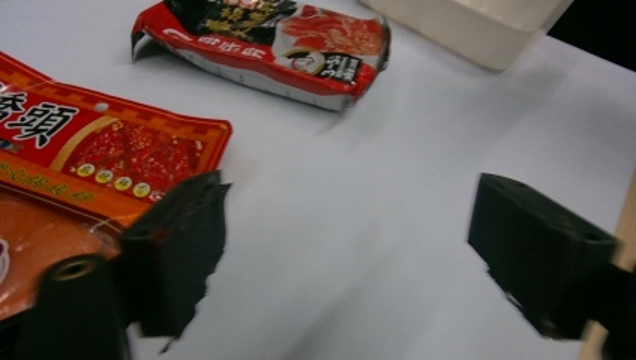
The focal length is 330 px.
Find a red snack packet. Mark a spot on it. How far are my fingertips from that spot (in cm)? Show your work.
Where the fingertips would meet: pixel (345, 201), depth ≈ 11.4 cm
Red snack packet: pixel (300, 51), depth ≈ 26.0 cm
Ahead = object depth - fingertip depth = 26.0 - 11.4 = 14.6 cm
Right of the fingertips ≈ -2.3 cm
Down from the fingertips ≈ -11.0 cm
Total distance = √(ahead² + right² + down²) = √(14.6² + (-2.3)² + (-11.0)²) = 18.4 cm
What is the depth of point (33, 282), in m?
0.131
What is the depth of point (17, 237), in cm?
14.0
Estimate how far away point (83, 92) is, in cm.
21.2
